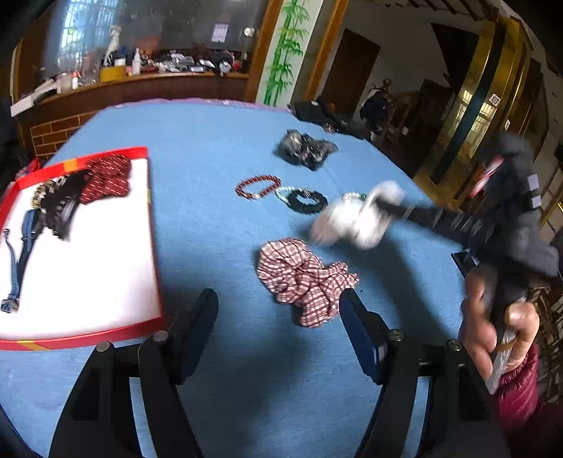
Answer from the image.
farther from camera: the spot at pixel (349, 187) or the red-and-white checked scrunchie located at (302, 278)? If it isn't there, say "missing". Answer: The spot at pixel (349, 187).
Give the pixel coordinates of a dark grey scrunchie. If it isn't there, say "missing". Answer: (304, 148)
Where along the depth axis is the spot at pixel (375, 77), counting from the camera? Answer: 353.0 centimeters.
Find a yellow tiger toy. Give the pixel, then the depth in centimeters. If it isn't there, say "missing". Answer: missing
Am I right that the white scrunchie located at (348, 222) is closer to the camera than the spot at pixel (450, 300), or not? True or false? If it isn't there, say "missing". Answer: True.
Tell me how far into the scene the spot at pixel (343, 387) sits, measured from the camera. Answer: 14.5 centimeters.
What depth does the camera see the red-rimmed white tray at? If it isn't there, say "missing". Answer: 14.5 centimeters.
